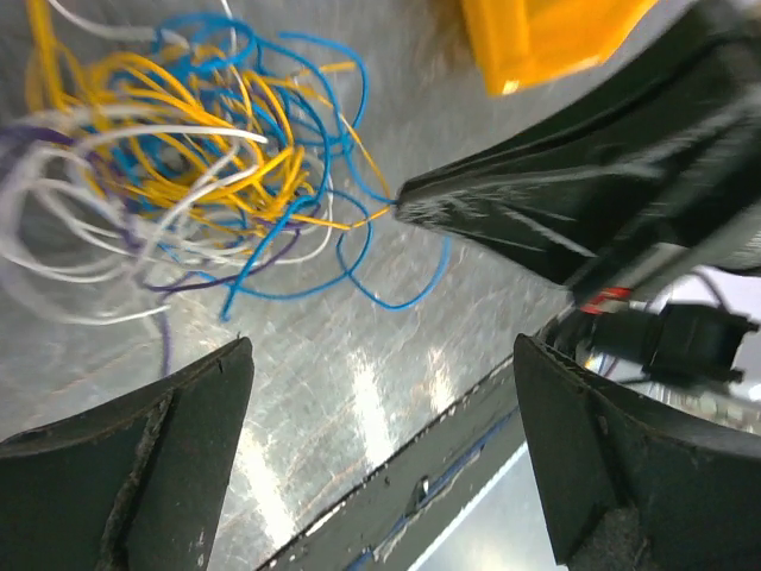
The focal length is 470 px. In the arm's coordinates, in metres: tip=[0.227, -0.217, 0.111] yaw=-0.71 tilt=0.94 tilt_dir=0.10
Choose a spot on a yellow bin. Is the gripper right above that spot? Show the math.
Yellow bin: at (538, 38)
Spot straight below the gripper: (236, 291)
Gap right in the image ≈ 0.196 m
Gap up in the image ≈ 0.137 m
Image right, in the arm's axes = (cos(yaw), sin(yaw)) = (cos(-0.71), sin(-0.71)) = (0.758, -0.652)
Image up, in the arm's axes = (-sin(yaw), cos(yaw)) = (0.652, 0.758)
Move = gap right × image right + gap up × image up = 0.196 × (0.758, -0.652) + 0.137 × (0.652, 0.758) = (0.238, -0.024) m
New position = tip + move = (0.227, -0.217) + (0.238, -0.024) = (0.465, -0.241) m
Length of the move = √(0.238² + (-0.024)²) = 0.239 m
Lined up (within 0.02 m)? 0.239 ≥ 0.02, so no
